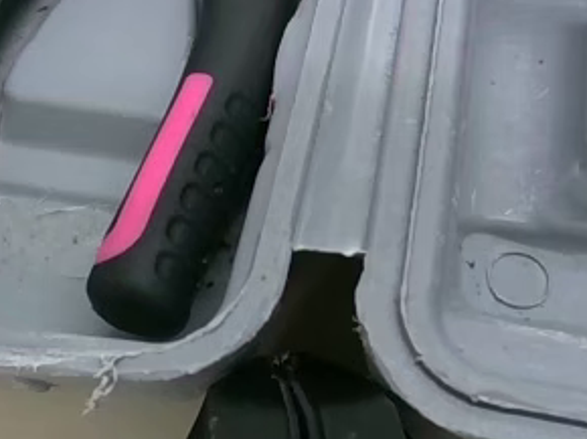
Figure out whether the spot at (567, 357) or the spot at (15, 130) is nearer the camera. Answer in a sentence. The spot at (567, 357) is closest.
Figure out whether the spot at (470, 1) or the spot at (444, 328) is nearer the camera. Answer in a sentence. The spot at (444, 328) is closest.
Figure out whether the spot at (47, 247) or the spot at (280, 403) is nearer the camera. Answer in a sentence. The spot at (280, 403) is closest.
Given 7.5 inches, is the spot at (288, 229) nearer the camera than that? yes
